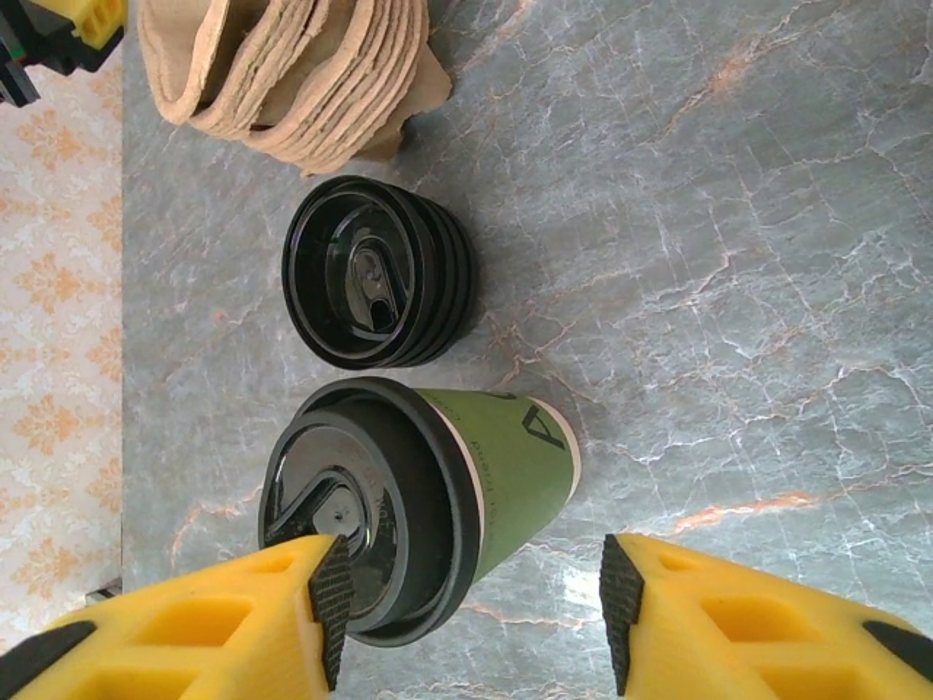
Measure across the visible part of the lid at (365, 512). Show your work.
Physical size ≈ 7.2 cm
Edges: (285, 431), (439, 587)
Apparent size = √((439 - 285)² + (587 - 431)²) = 219 px
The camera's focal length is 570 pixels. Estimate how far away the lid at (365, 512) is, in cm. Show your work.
Distance from the camera = focal length × physical size / apparent size = 570 × 7.2 / 219 = 18.7 cm
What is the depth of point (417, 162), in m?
0.321
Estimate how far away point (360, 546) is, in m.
0.174
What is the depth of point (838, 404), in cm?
20.3
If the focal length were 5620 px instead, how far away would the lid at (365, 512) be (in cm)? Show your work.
Distance from the camera = focal length × physical size / apparent size = 5620 × 7.2 / 219 = 184.8 cm
